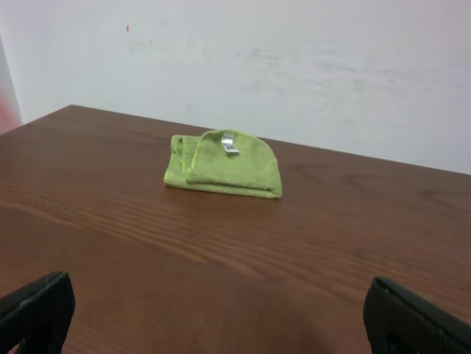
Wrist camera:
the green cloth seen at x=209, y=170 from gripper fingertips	14.3 inches
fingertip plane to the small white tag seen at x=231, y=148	15.3 inches
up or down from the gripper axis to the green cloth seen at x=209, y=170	down
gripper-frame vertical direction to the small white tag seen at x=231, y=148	down
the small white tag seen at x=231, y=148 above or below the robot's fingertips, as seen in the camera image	above
